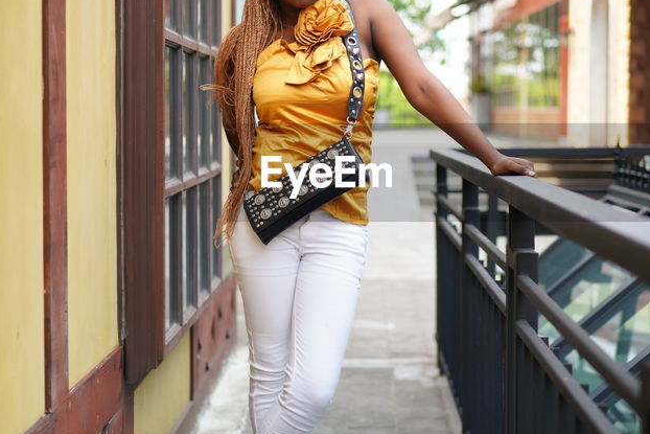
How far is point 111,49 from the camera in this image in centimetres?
341

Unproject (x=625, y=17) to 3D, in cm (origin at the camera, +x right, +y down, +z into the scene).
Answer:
(446, -297, 1707)

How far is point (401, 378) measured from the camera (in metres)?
6.08

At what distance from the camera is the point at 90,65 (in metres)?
3.12

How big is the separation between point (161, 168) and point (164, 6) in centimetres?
57

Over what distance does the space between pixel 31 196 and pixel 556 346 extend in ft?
4.05

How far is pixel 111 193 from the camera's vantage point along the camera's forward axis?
3395 mm

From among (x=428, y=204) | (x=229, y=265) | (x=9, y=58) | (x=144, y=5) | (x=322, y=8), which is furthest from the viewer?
(x=428, y=204)

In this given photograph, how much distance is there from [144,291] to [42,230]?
1.04m

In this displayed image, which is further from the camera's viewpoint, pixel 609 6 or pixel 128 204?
pixel 609 6

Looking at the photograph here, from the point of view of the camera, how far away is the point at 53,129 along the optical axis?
8.67ft

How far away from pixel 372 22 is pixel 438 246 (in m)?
2.58

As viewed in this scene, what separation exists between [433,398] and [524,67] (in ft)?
89.9

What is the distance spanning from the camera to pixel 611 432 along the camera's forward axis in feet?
6.07

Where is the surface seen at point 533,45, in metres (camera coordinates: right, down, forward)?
(5.46, -4.49, 30.31)

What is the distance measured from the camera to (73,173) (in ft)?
9.62

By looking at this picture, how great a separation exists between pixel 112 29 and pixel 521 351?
1.52m

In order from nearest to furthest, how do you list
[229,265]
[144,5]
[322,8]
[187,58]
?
[322,8] → [144,5] → [187,58] → [229,265]

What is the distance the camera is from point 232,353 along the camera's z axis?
649 cm

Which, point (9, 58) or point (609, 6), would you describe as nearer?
point (9, 58)

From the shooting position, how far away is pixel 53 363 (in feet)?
8.78

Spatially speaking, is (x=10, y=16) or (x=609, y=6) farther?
(x=609, y=6)

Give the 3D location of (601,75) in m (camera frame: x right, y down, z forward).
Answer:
(5.06, -2.58, 21.10)
